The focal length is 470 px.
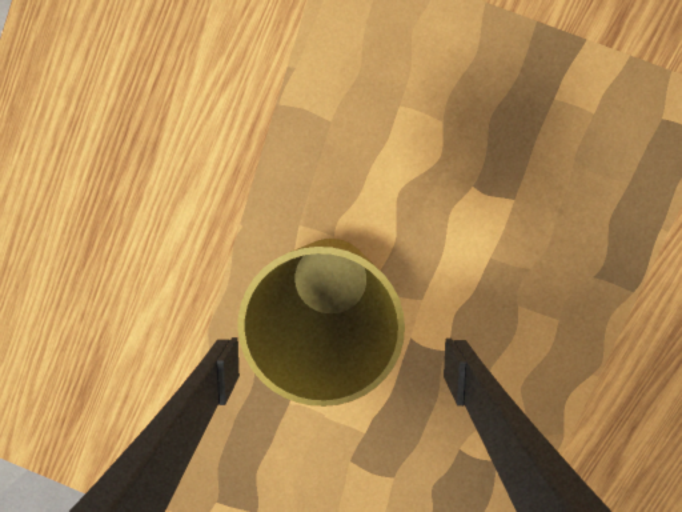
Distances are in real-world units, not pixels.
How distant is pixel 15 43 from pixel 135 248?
0.464 ft

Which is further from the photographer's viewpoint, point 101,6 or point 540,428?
point 540,428

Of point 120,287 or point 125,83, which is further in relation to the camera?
point 120,287

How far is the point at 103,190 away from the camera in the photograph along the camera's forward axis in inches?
11.76

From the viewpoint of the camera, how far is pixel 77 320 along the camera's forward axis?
0.32 m

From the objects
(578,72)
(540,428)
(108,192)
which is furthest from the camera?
(540,428)

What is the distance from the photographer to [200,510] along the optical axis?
0.34 metres

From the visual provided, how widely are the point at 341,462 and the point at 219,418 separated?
0.301 ft

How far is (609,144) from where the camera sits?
0.28 m

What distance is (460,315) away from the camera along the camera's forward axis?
308 millimetres

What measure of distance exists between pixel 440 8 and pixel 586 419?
284mm

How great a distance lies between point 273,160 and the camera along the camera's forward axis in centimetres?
29.2

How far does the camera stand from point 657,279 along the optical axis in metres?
0.30

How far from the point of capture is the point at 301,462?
33.1 centimetres

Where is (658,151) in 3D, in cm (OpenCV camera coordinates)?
(19.5, -6.4, 28.5)

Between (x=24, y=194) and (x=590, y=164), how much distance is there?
359mm

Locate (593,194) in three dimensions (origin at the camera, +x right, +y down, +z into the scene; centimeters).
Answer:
(15.8, -3.9, 29.1)
